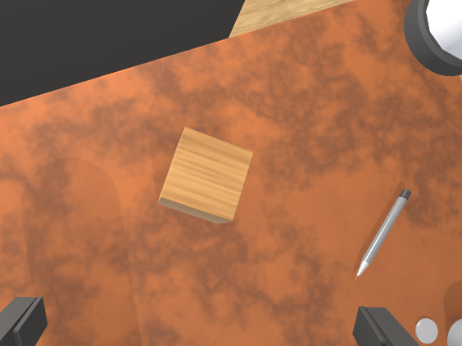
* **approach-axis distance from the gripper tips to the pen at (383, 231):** 17.8cm.
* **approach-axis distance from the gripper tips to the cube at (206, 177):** 12.8cm.
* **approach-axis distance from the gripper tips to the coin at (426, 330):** 14.9cm.
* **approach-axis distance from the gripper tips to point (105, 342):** 10.7cm.
